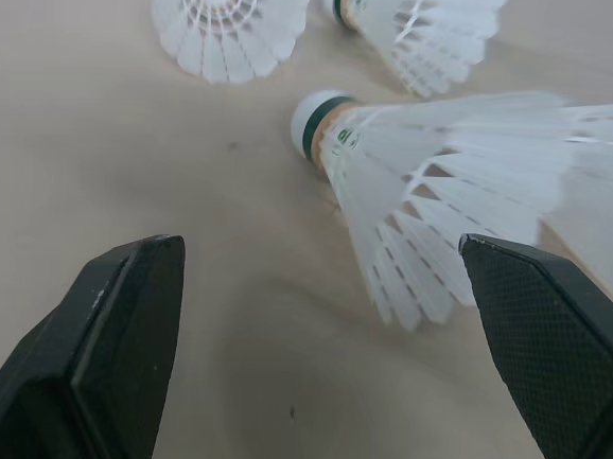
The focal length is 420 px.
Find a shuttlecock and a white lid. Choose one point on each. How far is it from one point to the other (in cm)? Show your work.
Shuttlecock: pixel (228, 12), depth ~ 19.0 cm
White lid: pixel (315, 100), depth ~ 14.3 cm
Gap in the image plane ~ 6.5 cm
Depth gap = 19.0 - 14.3 = 4.7 cm
Distance = sqrt(gap in the image plane**2 + depth gap**2) = sqrt(6.5**2 + 4.7**2) = 8.0 cm
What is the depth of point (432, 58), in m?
0.180
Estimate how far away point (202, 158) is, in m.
0.157
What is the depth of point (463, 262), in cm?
10.2
